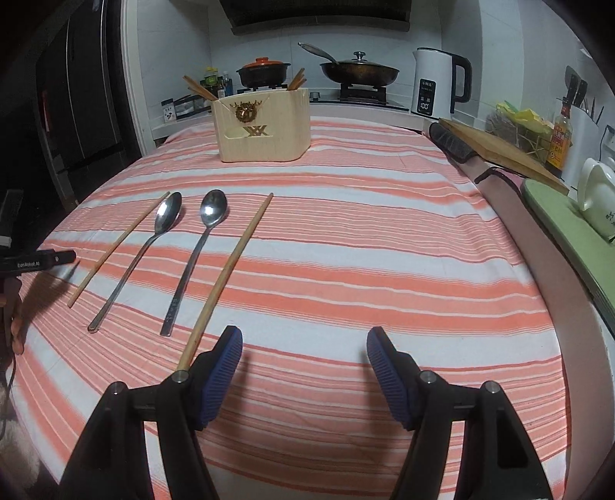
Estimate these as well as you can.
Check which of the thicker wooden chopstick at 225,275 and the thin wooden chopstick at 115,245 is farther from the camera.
The thin wooden chopstick is deeper.
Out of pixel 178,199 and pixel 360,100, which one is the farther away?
That's pixel 360,100.
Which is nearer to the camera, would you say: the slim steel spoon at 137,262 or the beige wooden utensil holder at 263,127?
The slim steel spoon is in front.
